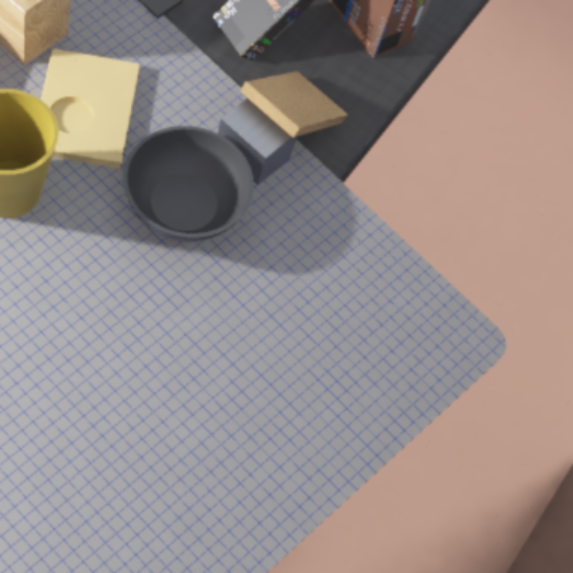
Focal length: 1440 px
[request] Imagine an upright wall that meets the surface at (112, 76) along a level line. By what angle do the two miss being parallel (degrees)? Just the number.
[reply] 90
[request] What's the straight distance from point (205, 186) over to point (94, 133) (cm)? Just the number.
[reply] 9.1
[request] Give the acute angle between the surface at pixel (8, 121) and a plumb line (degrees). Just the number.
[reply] 8
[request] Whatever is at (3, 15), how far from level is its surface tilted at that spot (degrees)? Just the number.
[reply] 90
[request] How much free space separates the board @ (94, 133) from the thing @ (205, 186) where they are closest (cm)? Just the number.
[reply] 1.7
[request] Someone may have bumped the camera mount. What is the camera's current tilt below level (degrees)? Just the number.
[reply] 60
